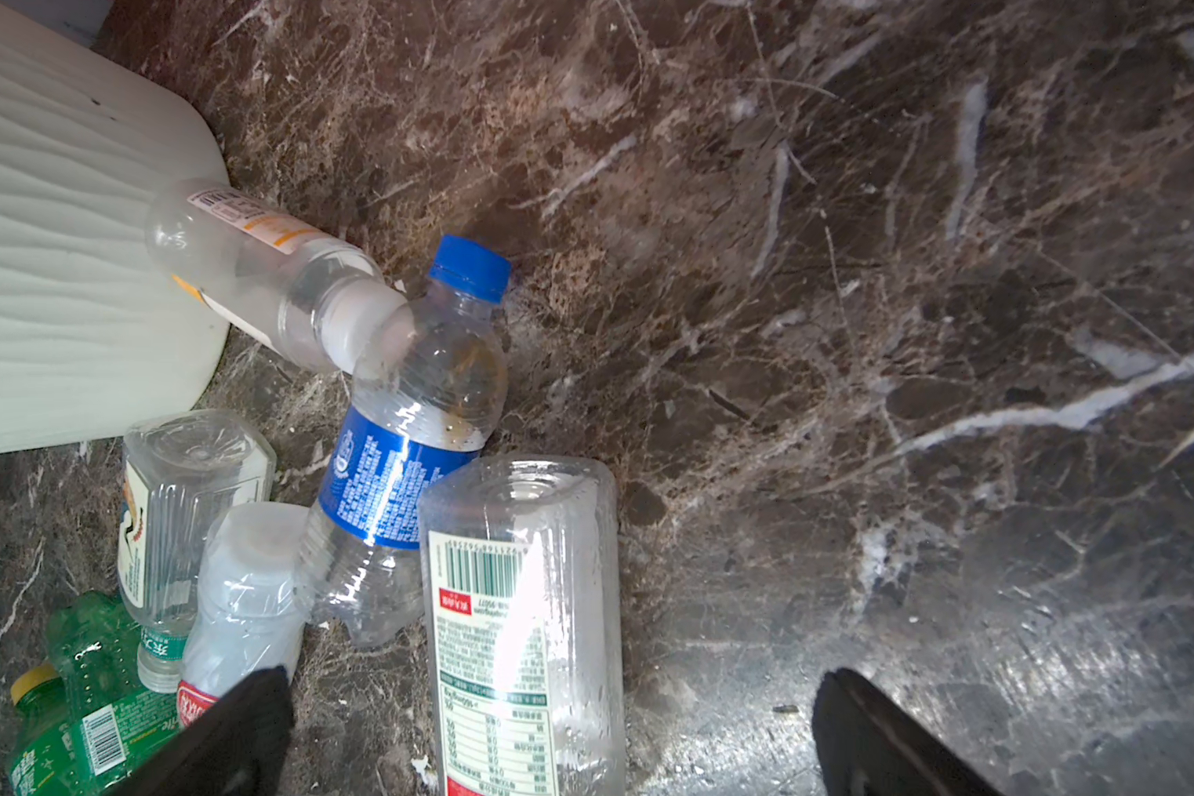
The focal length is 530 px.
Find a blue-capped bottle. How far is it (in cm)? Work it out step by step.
Location: (432, 368)
Endpoints: (338, 618), (484, 248)
Size in the image = √((484 - 338)² + (618 - 248)²) = 398 px
Actual size ≈ 14.4 cm
Distance = focal length · actual size / size in the image = 530 · 14.4 / 398 = 19.2 cm
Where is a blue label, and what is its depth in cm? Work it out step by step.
Location: (379, 473)
Endpoints: (372, 543), (410, 439)
Size in the image = √((410 - 372)² + (543 - 439)²) = 111 px
Actual size ≈ 4.1 cm
Distance = focal length · actual size / size in the image = 530 · 4.1 / 111 = 19.6 cm
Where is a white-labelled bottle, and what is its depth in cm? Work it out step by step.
Location: (285, 280)
Endpoints: (233, 323), (299, 220)
Size in the image = √((299 - 233)² + (323 - 220)²) = 122 px
Actual size ≈ 5.3 cm
Distance = focal length · actual size / size in the image = 530 · 5.3 / 122 = 23.0 cm
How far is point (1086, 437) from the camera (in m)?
0.146
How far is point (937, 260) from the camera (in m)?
0.161
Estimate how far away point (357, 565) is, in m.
0.202
